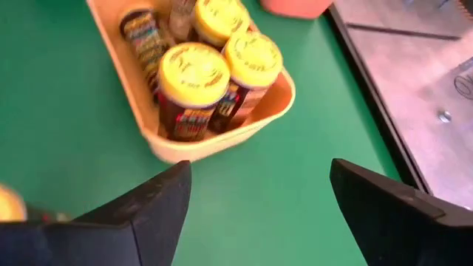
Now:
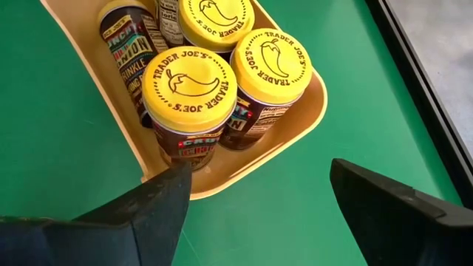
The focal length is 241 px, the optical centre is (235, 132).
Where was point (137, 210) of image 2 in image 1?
on the gripper
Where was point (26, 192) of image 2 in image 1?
[39, 187]
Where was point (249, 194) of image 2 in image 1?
[238, 196]
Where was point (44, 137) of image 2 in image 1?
[57, 139]
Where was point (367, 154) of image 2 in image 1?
hidden
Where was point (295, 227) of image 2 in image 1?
[277, 225]
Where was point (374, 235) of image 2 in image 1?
on the gripper
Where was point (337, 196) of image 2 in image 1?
on the gripper
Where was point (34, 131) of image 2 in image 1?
[48, 133]
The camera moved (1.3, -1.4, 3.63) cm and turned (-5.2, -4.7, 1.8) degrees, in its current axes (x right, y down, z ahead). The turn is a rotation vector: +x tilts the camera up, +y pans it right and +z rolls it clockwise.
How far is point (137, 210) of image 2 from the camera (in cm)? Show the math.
Same point in image 1: it moves with the camera, so can't triangulate
Estimated depth ≈ 6.2 cm
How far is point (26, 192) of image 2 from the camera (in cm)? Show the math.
Same point in image 1: (39, 187)
Lens distortion: small
Without the rotation = (39, 187) rotated by (5.2, 4.7, -1.8) degrees = (74, 167)
Disparity in x = 74 - 26 = 48 px
Pixels from centre = 74 - 235 = -161 px
Depth = (focal length × move right - pixels from centre × move ahead) / disparity = (241 × 1.3 - (-161) × 3.63) / 48 = (313.3 - (-584.43)) / 48 = 897.73 / 48 = 18.7 cm
